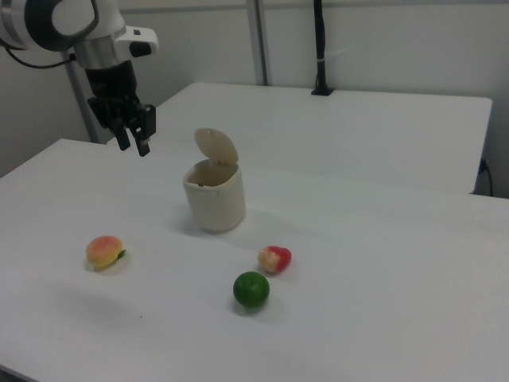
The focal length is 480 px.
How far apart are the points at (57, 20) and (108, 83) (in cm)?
15.2
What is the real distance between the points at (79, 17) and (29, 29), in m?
0.068
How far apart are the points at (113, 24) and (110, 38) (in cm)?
2.2
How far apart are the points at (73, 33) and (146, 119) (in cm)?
19.1
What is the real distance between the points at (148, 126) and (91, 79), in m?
0.116
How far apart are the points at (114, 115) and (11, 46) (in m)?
0.205
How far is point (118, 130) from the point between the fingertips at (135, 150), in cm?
4.7
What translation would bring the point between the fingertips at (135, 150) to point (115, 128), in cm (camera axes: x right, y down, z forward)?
-3.0, -3.8, -2.4
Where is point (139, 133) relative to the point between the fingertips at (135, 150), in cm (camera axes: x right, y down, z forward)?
2.0, -2.6, -5.2
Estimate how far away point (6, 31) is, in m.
0.644
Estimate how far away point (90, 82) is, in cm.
78.3
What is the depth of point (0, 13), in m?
0.632
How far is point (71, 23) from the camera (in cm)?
64.8
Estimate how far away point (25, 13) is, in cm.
61.2
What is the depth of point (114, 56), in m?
0.747
